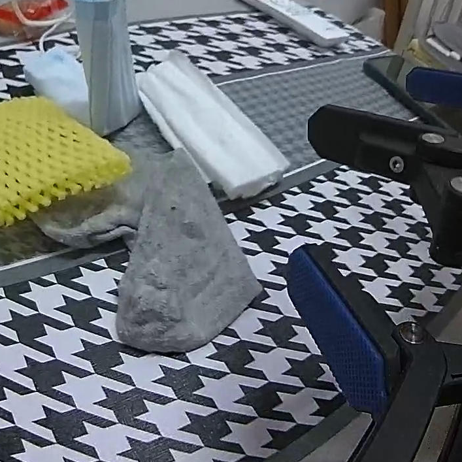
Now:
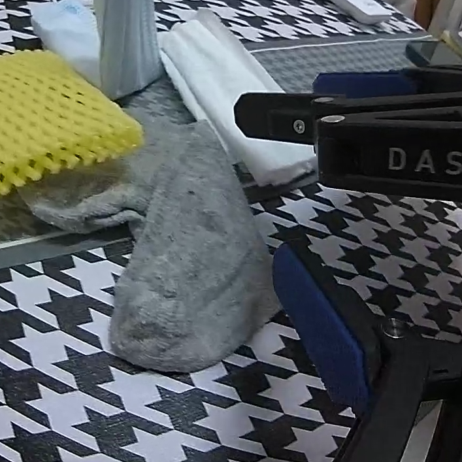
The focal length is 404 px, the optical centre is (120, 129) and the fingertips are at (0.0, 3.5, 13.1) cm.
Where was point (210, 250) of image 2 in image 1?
[193, 252]
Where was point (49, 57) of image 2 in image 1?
[44, 102]
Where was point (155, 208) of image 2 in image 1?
[145, 222]
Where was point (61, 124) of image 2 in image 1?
[63, 159]
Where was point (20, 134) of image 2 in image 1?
[30, 169]
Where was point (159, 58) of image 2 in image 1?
[138, 98]
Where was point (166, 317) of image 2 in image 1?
[162, 304]
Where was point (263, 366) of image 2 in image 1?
[246, 343]
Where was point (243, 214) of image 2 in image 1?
[218, 222]
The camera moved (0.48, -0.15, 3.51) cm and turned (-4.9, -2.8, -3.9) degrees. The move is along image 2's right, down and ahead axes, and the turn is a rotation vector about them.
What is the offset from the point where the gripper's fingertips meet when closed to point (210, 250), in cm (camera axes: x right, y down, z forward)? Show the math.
Same point in image 1: (193, 252)
Lens distortion: small
Without the rotation = (193, 252) rotated by (4.9, 2.8, 3.9) degrees = (204, 221)
Parallax in y = 221 - 250 = -29 px
Pixels from centre = 221 - 129 = 92 px
Depth = (focal length * move down - pixels from centre * move ahead) / parallax = (404 * (-0.15) - 92 * 3.51) / (-29) = (-60.6 - 322.92) / (-29) = -383.52 / (-29) = 13.2 cm
Right of the camera: about 3.1 cm
Down from the camera: about 4.2 cm
Offset = (right, down, depth) - fingertips = (3.1, 4.2, 13.2) - (0.0, 3.5, 13.1) = (3.1, 0.7, 0.1) cm
Would closing now pinch that exact spot? maybe
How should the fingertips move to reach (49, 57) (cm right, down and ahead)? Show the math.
Same point in image 1: (44, 102)
Lens distortion: small
Without the rotation = (44, 102) rotated by (4.9, 2.8, 3.9) degrees = (67, 63)
Parallax in x = 67 - 49 = 18 px
Pixels from centre = 67 - 120 = -53 px
Depth = (focal length * move right - pixels from centre * move ahead) / parallax = (404 * 0.48 - (-53) * 3.51) / 18 = (193.92 - (-186.03)) / 18 = 379.95 / 18 = 21.1 cm
Right of the camera: about -3.8 cm
Down from the camera: about -3.9 cm
Offset = (right, down, depth) - fingertips = (-3.8, -3.9, 21.1) - (0.0, 3.5, 13.1) = (-3.8, -7.4, 8.0) cm
Would closing now pinch that exact spot? no
